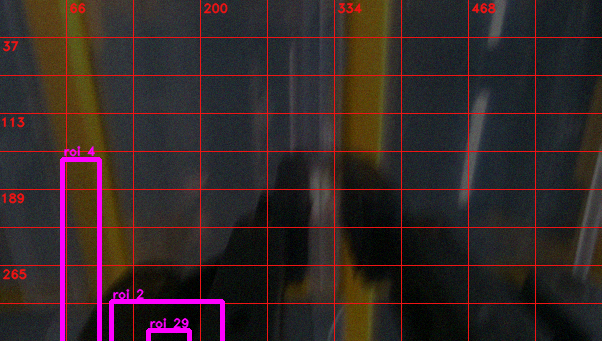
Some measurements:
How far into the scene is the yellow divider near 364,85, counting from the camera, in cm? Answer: The yellow divider near 364,85 sits about 9.4cm away.
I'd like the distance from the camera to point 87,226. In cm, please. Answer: Estimated at 10.1cm.
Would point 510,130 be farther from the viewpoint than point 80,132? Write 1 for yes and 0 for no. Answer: 1
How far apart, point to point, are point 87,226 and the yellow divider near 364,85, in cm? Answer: My estimate is 10.1cm.
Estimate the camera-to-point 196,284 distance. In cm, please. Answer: About 6.5cm from the camera.
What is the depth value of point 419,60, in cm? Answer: Approximately 16.4cm.
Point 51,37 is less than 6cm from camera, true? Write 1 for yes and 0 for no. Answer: 0
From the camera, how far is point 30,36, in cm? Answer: Roughly 9.3cm.
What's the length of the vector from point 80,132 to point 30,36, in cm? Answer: roughly 3.1cm
